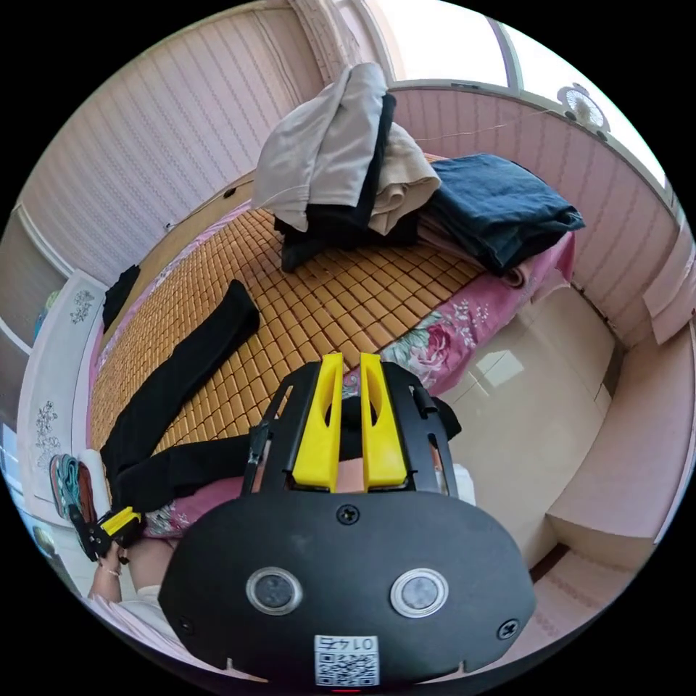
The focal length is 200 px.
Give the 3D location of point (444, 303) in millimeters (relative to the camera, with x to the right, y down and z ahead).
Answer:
(182, -96, 354)

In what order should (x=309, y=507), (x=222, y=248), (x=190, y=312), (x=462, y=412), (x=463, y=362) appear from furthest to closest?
(x=462, y=412) → (x=222, y=248) → (x=190, y=312) → (x=463, y=362) → (x=309, y=507)

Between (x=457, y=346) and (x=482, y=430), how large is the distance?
710 mm

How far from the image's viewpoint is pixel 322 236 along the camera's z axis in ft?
1.394

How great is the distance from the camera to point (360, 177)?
30.4cm

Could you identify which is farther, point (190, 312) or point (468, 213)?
point (190, 312)

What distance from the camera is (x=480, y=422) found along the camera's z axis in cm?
80.4

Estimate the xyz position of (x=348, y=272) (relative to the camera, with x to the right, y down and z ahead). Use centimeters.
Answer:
(0.0, -18.4, 43.5)

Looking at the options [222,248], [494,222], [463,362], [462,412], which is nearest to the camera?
[494,222]

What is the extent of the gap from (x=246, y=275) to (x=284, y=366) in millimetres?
358

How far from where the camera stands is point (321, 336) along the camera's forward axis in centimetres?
38.1

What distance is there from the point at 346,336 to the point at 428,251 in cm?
27.4

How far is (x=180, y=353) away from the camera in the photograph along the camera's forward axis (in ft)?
1.509

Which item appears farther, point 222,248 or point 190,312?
point 222,248

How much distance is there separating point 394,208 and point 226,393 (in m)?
0.524

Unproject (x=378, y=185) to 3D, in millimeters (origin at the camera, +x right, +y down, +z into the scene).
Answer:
(61, -338, 325)

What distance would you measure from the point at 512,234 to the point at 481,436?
0.850 metres

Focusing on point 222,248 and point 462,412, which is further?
point 462,412

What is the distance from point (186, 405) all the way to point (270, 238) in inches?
22.53

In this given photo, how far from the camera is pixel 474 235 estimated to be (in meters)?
0.287

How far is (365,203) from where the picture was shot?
331mm

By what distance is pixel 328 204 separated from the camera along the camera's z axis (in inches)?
13.35

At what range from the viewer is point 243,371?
1.288 feet
